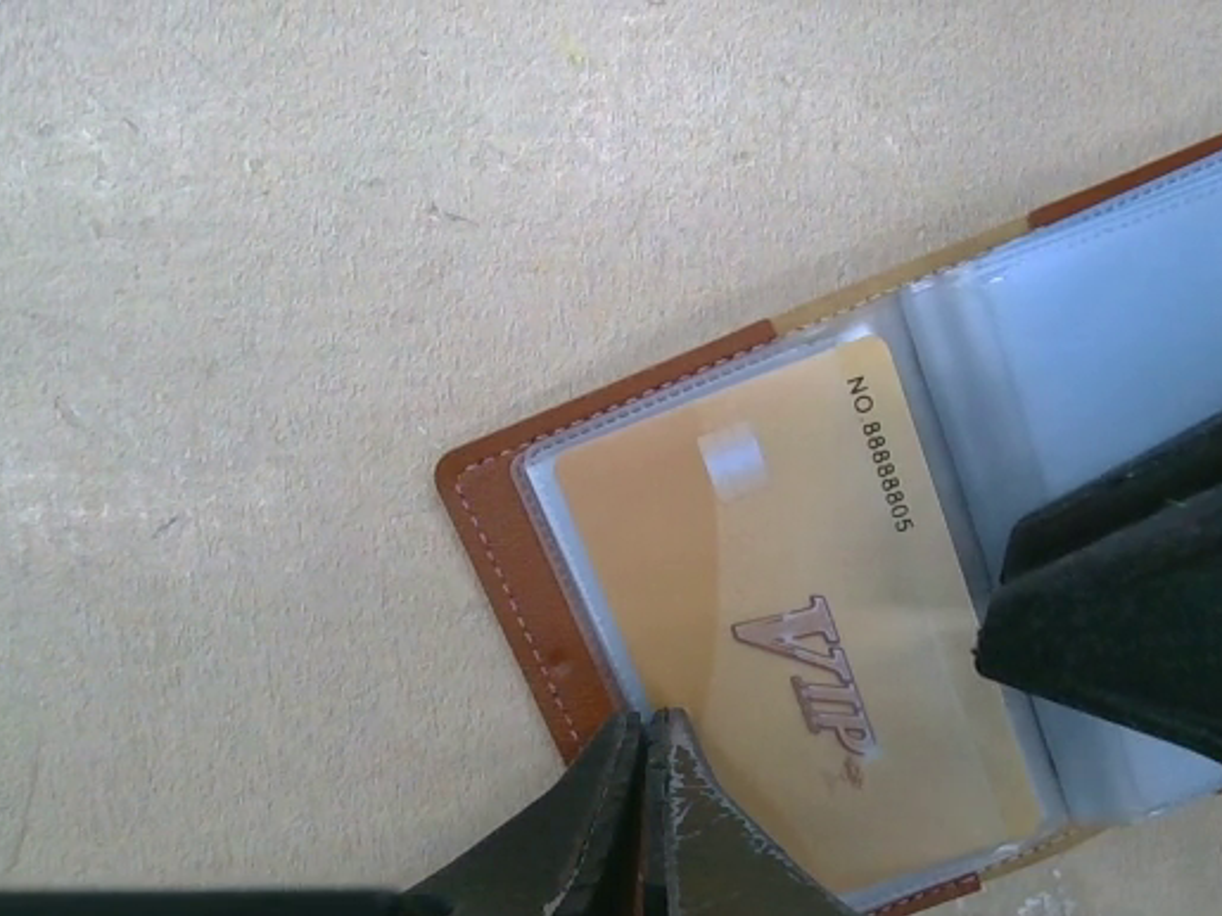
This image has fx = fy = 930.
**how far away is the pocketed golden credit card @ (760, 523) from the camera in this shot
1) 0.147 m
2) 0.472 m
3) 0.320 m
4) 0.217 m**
1

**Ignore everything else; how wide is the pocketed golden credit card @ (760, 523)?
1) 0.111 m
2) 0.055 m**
2

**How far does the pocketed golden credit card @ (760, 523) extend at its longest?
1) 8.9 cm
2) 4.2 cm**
1

